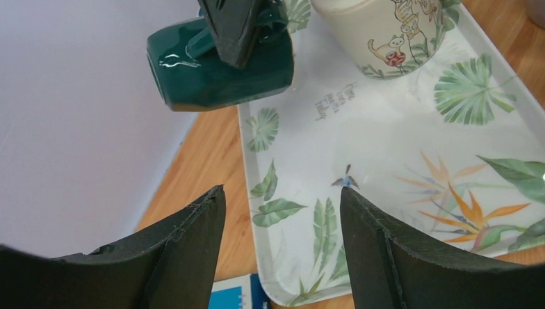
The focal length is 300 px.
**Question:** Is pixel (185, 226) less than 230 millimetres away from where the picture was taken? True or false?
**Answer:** True

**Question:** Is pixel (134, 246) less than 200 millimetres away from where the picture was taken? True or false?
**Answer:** True

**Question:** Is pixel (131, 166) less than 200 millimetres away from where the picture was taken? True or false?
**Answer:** False

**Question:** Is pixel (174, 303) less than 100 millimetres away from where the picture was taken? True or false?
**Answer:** True

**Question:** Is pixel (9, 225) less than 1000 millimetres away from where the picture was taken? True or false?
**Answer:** True

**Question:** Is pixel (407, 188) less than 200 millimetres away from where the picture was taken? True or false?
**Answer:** False

